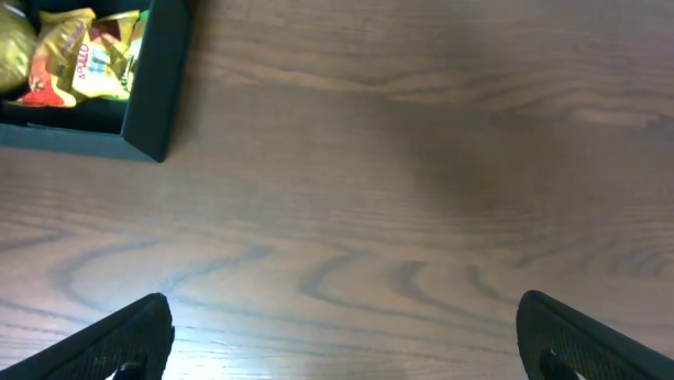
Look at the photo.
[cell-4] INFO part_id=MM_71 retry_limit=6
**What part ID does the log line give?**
The log line gives the part ID as MM_71.

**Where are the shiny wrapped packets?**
In the dark open box

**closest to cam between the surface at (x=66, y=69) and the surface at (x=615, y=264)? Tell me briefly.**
the surface at (x=66, y=69)

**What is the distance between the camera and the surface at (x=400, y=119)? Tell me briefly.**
Roughly 40.4 centimeters from the viewpoint.

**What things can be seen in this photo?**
A dark open box, several shiny wrapped packets, a wooden surface and two black gripper fingers.

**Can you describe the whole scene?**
The camera looks down on a brown wooden surface with a visible grain, most of it bare. A dark box holding colourful shiny packets is partly in view at the top left. Two black gripper fingers reach in from the lower corners, with nothing held between them.

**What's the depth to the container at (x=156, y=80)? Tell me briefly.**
Depth: 33.7 centimeters.

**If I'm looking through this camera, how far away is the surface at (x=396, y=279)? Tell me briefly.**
About 36.7 centimeters.

